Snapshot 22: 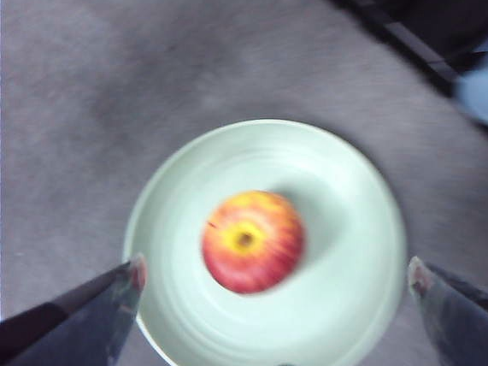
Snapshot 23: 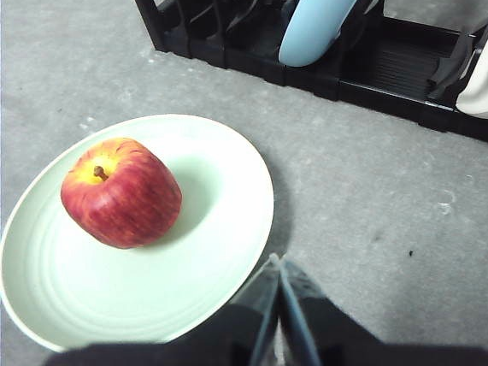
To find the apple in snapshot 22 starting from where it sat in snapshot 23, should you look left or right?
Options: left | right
right
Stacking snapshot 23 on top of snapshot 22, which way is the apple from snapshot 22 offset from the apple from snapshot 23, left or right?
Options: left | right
right
